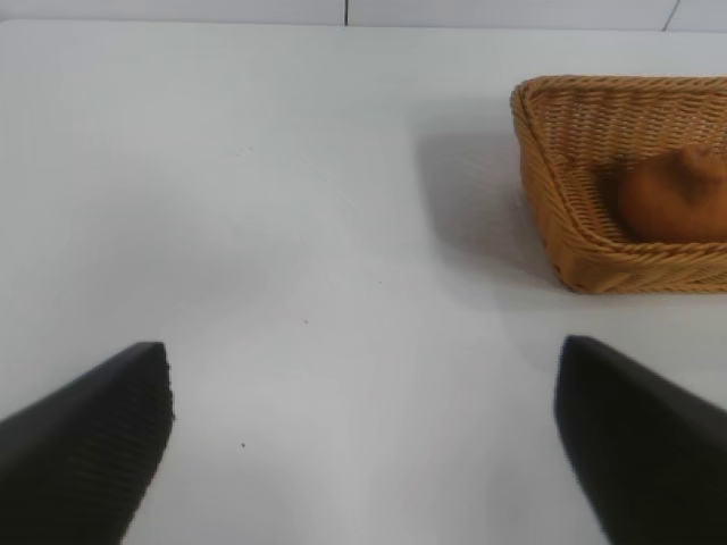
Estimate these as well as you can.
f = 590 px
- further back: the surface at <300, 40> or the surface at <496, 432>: The surface at <300, 40>
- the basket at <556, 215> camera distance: 15.9 in
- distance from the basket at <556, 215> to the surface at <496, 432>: 5.9 in
